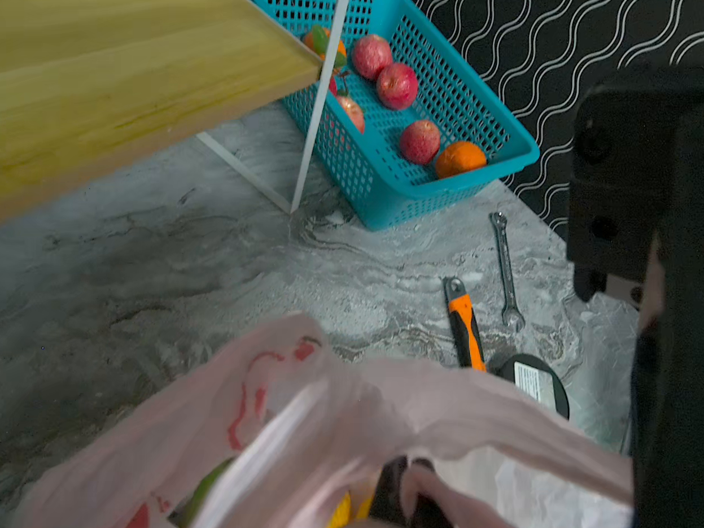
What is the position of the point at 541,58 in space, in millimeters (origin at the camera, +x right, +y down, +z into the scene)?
(274, -278, 510)

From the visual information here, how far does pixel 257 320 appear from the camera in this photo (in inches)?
13.75

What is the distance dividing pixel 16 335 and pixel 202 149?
8.66 inches

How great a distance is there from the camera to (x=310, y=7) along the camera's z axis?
531 millimetres

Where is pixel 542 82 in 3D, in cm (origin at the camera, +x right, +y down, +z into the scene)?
(28.2, -25.1, 52.2)

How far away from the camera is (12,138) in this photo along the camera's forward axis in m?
0.186

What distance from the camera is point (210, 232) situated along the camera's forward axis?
0.382 metres

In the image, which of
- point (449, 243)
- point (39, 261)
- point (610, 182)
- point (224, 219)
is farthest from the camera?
point (449, 243)

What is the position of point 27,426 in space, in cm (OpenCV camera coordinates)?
(-19.8, 9.5, 27.2)

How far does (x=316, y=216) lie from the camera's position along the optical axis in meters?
0.431

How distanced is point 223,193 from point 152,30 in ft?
0.567

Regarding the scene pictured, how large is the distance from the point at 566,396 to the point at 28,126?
1.473 feet

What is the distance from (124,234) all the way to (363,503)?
339mm

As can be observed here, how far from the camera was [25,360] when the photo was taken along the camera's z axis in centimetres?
29.1

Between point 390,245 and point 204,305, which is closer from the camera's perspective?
point 204,305

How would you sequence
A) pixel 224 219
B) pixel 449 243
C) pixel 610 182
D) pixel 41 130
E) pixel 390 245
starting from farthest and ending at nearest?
pixel 449 243
pixel 390 245
pixel 224 219
pixel 41 130
pixel 610 182

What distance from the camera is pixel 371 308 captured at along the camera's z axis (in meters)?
0.389

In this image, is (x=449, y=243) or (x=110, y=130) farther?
(x=449, y=243)

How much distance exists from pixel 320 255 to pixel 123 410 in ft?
0.651

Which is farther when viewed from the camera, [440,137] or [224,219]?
[440,137]

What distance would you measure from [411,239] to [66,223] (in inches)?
12.61

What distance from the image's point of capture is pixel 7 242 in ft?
1.078

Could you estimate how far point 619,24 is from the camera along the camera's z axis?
1.402 feet
